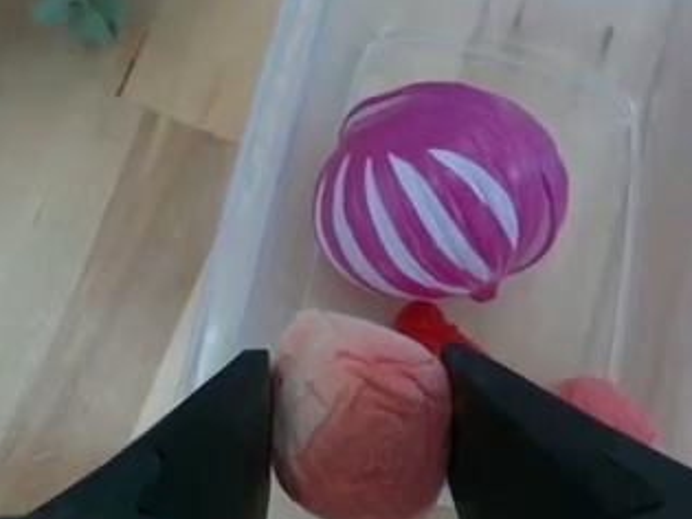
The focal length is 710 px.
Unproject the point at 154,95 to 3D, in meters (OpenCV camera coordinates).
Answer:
(-0.051, -0.044, 0.186)

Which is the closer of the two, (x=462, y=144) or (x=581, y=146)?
(x=462, y=144)

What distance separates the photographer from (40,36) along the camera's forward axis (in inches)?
7.24

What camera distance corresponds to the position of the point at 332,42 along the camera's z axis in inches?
7.75

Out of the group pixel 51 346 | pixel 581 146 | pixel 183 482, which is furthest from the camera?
pixel 581 146

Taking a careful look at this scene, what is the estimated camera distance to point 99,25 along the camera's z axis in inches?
6.70

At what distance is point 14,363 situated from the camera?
0.164 m

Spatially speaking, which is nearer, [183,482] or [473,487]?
[183,482]

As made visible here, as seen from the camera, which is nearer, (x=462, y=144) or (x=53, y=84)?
(x=462, y=144)

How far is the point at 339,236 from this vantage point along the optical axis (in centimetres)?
14.5

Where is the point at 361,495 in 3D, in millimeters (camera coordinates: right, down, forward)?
(2, 31, 94)

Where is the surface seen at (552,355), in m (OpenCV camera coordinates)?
(0.052, 0.024, 0.187)

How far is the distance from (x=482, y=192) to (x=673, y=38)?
11.7cm

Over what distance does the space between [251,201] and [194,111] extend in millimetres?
71

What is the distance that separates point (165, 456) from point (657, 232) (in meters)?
0.167

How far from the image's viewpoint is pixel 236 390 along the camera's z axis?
0.289 feet

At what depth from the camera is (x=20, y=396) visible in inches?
6.41

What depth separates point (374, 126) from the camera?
0.144 metres

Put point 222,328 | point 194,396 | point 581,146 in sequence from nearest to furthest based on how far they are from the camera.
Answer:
point 194,396
point 222,328
point 581,146

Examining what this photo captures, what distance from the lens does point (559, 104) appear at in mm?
204

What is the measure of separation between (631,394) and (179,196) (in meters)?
0.126

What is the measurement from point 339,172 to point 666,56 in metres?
0.124

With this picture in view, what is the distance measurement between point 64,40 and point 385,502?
0.497 ft
